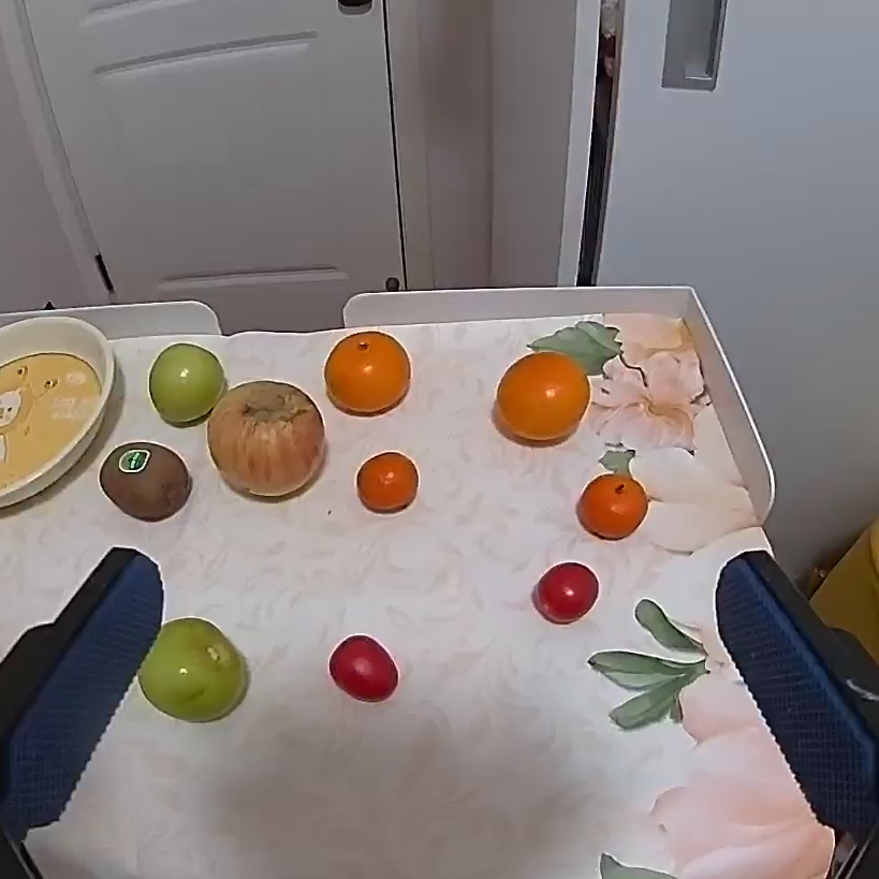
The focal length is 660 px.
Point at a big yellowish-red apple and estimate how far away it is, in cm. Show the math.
Position in the image: (267, 439)
Endpoints: (255, 381), (279, 499)
Size in pixels = √((279 − 255)² + (499 − 381)²) = 120 px
True size ≈ 7.2 cm
Depth = focal length × true size ÷ size in pixels = 660 × 7.2 ÷ 120 = 39.6 cm
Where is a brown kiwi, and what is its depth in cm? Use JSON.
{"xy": [146, 482], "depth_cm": 37.6}
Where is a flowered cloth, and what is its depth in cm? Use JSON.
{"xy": [713, 799], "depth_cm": 26.8}
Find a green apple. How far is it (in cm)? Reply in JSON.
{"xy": [194, 670], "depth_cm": 28.9}
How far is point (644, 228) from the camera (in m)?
0.526
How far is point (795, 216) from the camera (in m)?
0.511
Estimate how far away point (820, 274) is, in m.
0.562
